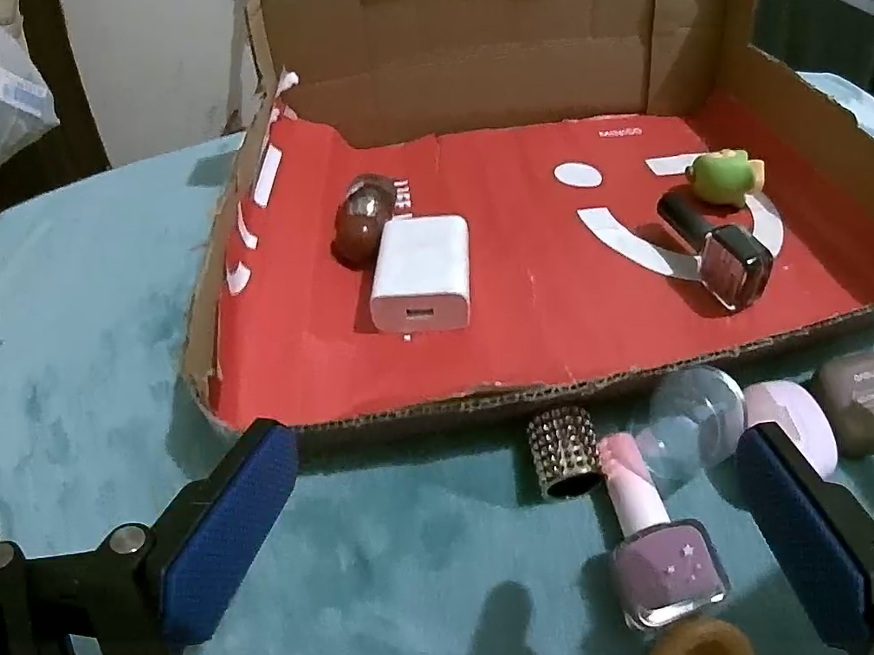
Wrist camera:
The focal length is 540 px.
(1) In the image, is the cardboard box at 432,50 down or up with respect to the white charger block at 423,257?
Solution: up
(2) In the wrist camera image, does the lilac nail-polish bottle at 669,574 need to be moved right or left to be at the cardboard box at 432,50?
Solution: left
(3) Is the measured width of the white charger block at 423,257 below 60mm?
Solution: yes
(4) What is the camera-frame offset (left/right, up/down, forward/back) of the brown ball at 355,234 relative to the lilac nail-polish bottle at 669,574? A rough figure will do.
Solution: left by 135mm / up by 120mm / forward by 126mm
